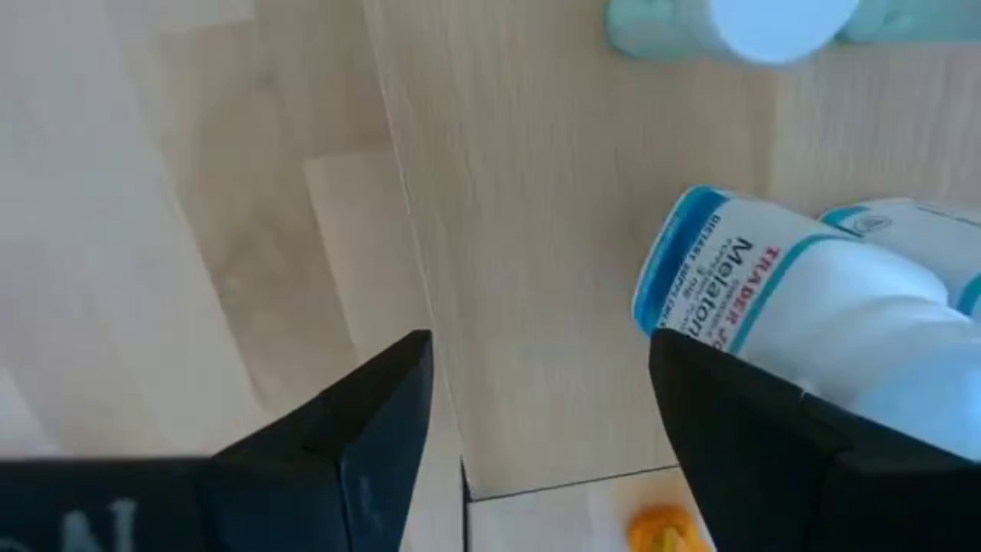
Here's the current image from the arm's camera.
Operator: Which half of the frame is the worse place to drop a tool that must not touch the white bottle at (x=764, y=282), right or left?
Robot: right
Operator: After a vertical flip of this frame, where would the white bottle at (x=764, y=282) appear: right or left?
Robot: right
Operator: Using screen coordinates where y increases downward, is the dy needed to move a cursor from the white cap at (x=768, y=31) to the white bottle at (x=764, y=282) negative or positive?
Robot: positive
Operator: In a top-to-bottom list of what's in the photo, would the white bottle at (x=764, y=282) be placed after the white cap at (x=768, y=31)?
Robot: yes
